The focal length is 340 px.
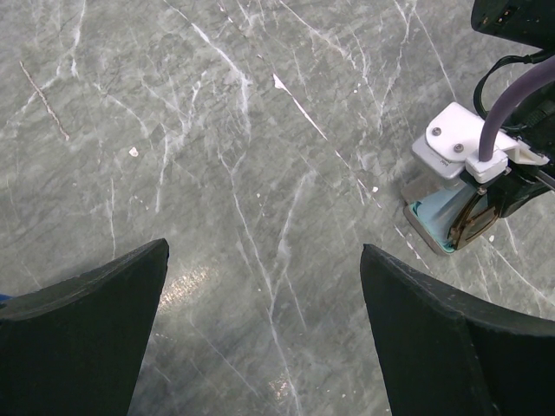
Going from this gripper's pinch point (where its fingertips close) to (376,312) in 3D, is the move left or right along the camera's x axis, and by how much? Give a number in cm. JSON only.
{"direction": "right", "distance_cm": 4.3}

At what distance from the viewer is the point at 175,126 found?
14.17 inches

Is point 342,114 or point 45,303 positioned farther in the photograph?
point 342,114

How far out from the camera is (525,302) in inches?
14.23

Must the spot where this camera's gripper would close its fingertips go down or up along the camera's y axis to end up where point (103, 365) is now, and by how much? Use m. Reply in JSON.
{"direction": "down", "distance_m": 0.027}

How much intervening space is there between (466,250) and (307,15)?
336 mm

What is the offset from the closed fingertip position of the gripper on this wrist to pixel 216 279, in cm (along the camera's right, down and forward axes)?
(-5.2, 4.9, 17.8)

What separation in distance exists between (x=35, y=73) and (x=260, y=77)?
239mm

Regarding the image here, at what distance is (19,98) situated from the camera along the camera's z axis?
1.136ft

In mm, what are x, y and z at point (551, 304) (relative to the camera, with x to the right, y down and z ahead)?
(299, 103, 365)

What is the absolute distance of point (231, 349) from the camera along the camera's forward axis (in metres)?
0.314

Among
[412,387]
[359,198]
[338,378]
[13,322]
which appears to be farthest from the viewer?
[359,198]

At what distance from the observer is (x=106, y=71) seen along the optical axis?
1.200 ft

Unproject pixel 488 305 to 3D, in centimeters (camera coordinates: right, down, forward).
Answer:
(5.3, 2.4, 8.3)

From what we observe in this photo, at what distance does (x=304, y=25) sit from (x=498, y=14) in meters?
0.259

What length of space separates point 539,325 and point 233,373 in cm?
28.8

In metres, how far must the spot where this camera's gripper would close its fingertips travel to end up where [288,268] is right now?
0.194

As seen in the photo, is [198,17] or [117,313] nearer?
[117,313]

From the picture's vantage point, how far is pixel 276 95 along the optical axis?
38.4 centimetres

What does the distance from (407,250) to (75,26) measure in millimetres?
439

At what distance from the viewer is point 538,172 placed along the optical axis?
0.763 feet

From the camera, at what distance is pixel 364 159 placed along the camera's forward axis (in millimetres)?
379

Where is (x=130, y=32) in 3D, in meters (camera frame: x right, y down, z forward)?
(-0.165, -0.202, 0.381)

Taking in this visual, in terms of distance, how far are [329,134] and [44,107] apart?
0.301 meters

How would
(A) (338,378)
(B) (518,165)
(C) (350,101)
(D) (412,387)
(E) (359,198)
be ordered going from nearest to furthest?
(D) (412,387) → (B) (518,165) → (A) (338,378) → (E) (359,198) → (C) (350,101)

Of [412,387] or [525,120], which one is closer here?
[412,387]

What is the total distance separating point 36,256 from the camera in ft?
1.023
